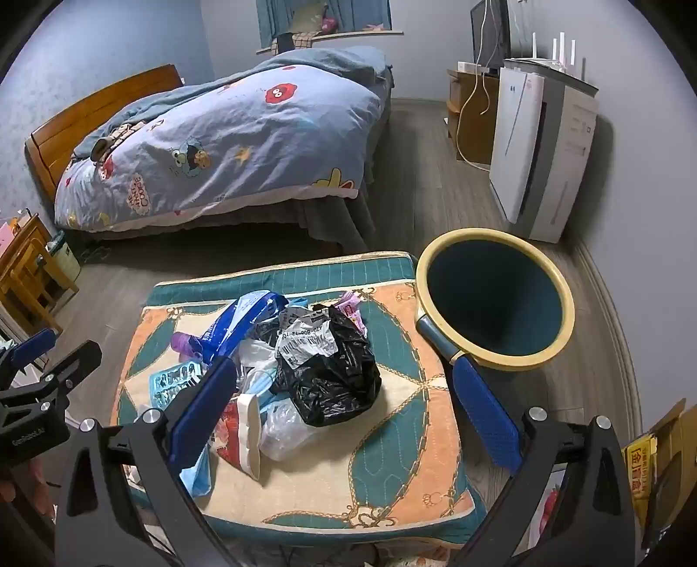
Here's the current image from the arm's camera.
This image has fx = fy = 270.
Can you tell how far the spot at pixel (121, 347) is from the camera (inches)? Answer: 25.5 inches
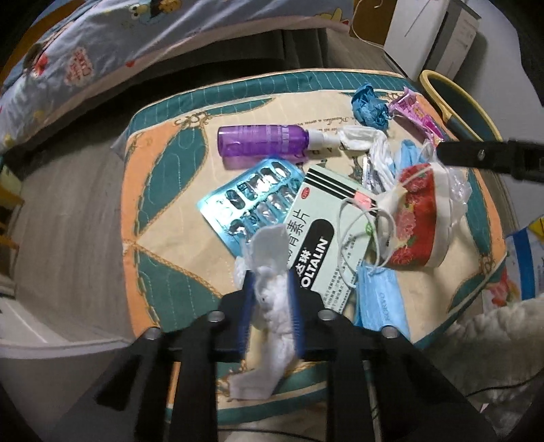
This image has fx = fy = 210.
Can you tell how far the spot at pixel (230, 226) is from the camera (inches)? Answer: 6.8 inches
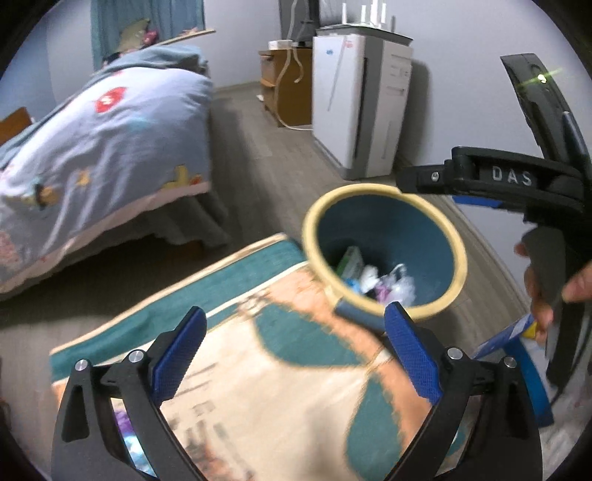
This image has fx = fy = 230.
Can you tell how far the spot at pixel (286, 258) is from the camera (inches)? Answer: 12.7 inches
